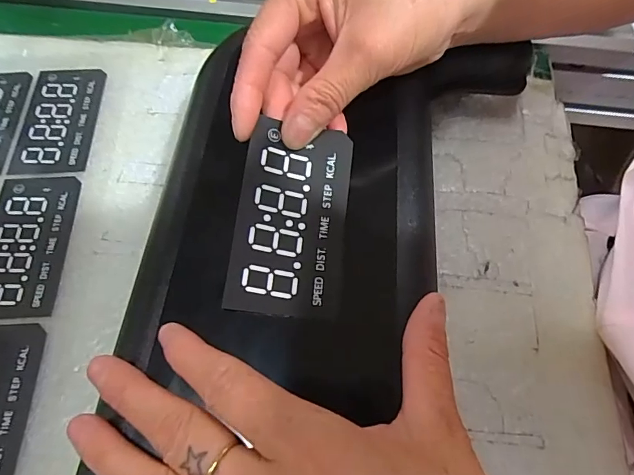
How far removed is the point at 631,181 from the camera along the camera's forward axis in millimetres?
246

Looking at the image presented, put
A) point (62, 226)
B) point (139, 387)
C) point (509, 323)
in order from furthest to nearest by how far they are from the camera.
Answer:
point (62, 226) > point (509, 323) > point (139, 387)

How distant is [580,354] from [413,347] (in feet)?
0.375

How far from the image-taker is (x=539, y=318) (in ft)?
0.790

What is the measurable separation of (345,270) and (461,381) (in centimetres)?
8.7

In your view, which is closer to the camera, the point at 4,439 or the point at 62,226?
the point at 4,439

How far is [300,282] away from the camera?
199mm

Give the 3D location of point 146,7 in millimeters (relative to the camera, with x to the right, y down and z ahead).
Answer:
(-142, -192, 378)

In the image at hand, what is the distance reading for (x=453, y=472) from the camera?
13.9 cm

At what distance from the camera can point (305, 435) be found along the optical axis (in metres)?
0.136

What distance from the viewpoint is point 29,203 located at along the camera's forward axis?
277 millimetres

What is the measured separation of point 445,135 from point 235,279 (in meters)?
0.180

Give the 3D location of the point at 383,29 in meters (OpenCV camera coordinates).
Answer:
(0.029, -0.091, 0.197)

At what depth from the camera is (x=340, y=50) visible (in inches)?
7.98

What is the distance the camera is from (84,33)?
0.364 metres

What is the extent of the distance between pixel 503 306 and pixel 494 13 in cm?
15.3

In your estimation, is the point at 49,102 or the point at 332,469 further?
the point at 49,102

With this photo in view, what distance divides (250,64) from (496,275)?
0.170m

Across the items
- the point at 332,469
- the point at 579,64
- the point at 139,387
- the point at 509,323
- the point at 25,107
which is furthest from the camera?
the point at 579,64

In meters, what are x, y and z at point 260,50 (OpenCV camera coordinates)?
(-0.025, -0.082, 0.200)

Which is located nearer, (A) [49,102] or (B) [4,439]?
(B) [4,439]

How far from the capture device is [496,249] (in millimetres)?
258

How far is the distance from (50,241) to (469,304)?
241 mm
